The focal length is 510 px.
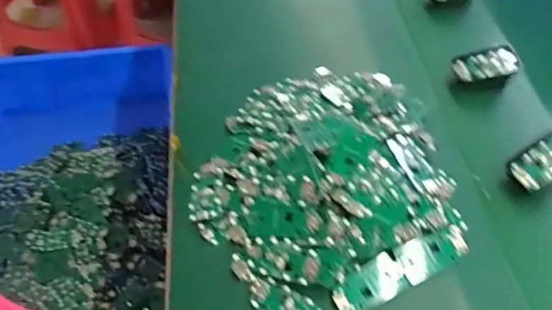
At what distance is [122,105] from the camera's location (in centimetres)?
114.7

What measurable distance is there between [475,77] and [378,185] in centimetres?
21.3

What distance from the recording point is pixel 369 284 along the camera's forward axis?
43.4cm

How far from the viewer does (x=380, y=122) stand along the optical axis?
529 mm

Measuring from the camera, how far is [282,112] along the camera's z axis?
1.801 feet

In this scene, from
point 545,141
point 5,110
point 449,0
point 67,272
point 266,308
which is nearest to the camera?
point 266,308

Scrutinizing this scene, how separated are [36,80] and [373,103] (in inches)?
30.30

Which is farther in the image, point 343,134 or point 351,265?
point 343,134

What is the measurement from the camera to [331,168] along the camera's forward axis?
484mm

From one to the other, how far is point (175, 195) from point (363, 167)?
0.613 ft

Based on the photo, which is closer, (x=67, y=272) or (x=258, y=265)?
(x=258, y=265)

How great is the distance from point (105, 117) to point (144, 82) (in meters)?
0.143

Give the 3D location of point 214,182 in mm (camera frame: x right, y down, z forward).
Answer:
(-60, 27, 501)

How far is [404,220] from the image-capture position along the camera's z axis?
1.507 ft

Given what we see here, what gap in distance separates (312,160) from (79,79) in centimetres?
74.8

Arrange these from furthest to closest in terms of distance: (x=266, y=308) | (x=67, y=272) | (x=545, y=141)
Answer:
(x=67, y=272) > (x=545, y=141) > (x=266, y=308)

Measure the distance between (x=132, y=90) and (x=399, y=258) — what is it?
0.823m

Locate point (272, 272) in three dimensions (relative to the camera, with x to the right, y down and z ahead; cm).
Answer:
(-0.3, 10.1, 44.0)

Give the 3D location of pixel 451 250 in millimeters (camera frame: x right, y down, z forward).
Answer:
(155, 84, 454)

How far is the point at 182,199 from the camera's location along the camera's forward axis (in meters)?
0.504

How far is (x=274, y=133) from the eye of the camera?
1.741ft

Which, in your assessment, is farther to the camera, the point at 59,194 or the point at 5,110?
the point at 5,110

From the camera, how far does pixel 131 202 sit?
2.992 feet
